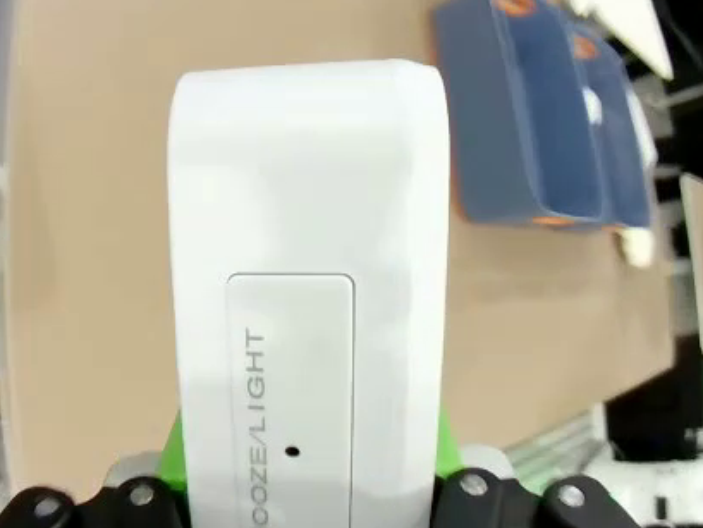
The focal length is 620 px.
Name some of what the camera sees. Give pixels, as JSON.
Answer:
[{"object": "baskets", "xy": [535, 110]}]

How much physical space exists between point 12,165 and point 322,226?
1.013ft

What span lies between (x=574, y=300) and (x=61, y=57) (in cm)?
70.2

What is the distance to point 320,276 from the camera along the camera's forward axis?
96mm

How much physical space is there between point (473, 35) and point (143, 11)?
0.354 metres

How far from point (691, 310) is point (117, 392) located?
6.924 ft

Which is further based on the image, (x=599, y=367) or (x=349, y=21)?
(x=599, y=367)

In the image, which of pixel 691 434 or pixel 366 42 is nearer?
pixel 366 42

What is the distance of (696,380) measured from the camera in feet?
6.306

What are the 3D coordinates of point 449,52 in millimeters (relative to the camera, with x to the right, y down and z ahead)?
(110, -228, 648)

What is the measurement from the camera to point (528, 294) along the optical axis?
0.729 metres

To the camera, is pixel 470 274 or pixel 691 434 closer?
pixel 470 274

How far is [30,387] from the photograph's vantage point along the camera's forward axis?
1.042 ft

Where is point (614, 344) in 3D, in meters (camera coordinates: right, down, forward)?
(0.409, 0.126, 0.906)

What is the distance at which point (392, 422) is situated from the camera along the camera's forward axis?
101mm

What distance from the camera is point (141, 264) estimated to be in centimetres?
38.3

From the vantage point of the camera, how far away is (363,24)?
0.588 metres

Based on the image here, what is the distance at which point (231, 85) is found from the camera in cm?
9.4
